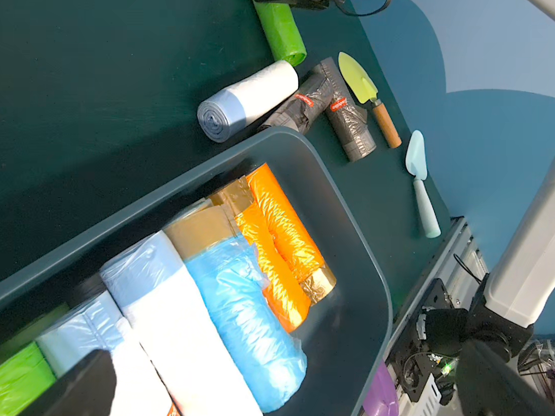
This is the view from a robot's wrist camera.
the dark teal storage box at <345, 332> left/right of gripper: Right.
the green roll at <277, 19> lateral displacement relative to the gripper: 8 millimetres to the left.
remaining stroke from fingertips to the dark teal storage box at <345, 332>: 199 millimetres.
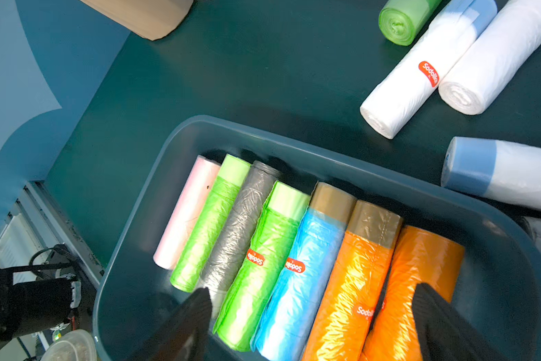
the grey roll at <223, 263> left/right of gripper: Left.
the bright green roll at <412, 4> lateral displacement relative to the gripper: 108 millimetres to the right.
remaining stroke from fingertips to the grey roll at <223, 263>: 110 millimetres.
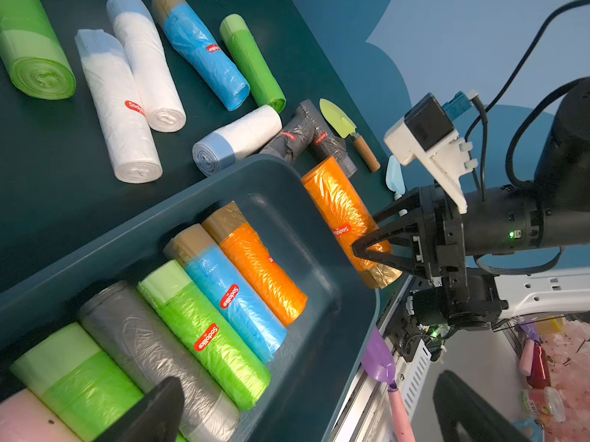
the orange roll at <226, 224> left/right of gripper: Left.
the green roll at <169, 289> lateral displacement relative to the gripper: 120 millimetres to the left.
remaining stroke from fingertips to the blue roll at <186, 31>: 332 millimetres.
